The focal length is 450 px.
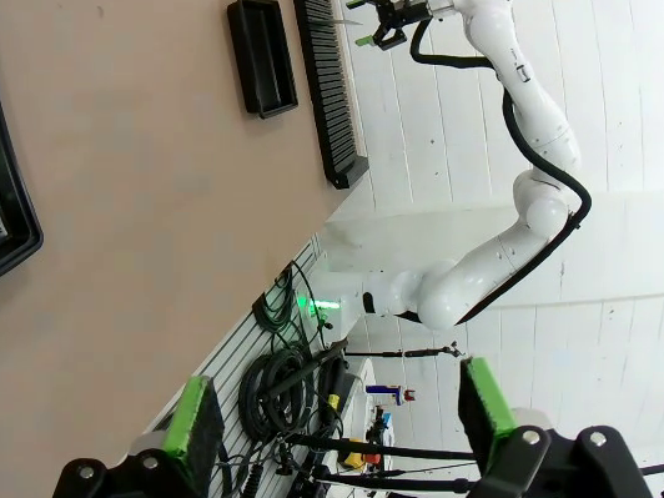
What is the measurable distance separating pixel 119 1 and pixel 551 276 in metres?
2.135

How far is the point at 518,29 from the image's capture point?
5.658ft

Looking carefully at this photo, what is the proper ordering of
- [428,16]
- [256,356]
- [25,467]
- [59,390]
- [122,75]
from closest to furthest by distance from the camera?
1. [25,467]
2. [59,390]
3. [122,75]
4. [428,16]
5. [256,356]

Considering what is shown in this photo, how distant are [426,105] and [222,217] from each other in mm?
1632

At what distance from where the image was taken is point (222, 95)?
22.78 inches

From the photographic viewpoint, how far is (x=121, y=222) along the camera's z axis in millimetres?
406

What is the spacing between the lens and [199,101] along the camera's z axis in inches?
20.78

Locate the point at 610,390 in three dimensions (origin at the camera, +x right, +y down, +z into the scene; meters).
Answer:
(1.613, 0.836, 2.189)

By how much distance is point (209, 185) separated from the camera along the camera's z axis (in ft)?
1.798

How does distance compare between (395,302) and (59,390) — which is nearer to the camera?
(59,390)

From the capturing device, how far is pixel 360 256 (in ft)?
7.510

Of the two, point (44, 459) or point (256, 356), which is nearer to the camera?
point (44, 459)

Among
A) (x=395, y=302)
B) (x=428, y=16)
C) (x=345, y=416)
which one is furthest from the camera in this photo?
(x=345, y=416)

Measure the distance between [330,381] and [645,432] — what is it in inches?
92.50

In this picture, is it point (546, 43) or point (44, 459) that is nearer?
point (44, 459)

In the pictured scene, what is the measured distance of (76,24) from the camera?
33.6cm

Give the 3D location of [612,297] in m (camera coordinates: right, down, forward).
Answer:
(1.425, 0.257, 1.987)

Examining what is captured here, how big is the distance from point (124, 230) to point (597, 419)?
2821mm

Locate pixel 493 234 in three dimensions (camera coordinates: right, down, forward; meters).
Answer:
(0.756, -0.068, 2.022)

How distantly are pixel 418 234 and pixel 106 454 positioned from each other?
1923mm

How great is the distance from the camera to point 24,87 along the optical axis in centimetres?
29.1

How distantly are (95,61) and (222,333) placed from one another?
356 mm

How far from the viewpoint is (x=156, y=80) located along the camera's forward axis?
1.482 ft
